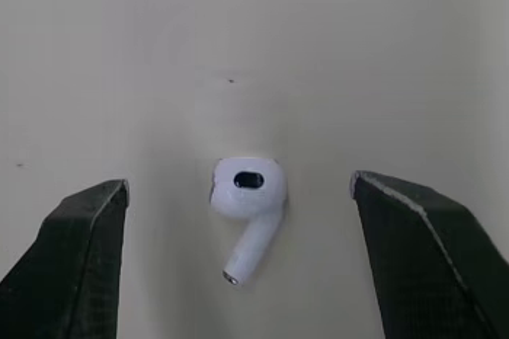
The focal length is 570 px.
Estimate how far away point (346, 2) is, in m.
0.13
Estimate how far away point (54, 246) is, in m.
0.07
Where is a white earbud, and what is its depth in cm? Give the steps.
Pixel: (247, 192)
Edge pixels: (248, 157), (248, 278)
Span in the image = 278 - 157 = 121 px
True span ≈ 2.8 cm
Distance = focal length · true span / span in the image = 570 · 2.8 / 121 = 13.2 cm
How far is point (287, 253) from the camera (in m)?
0.14
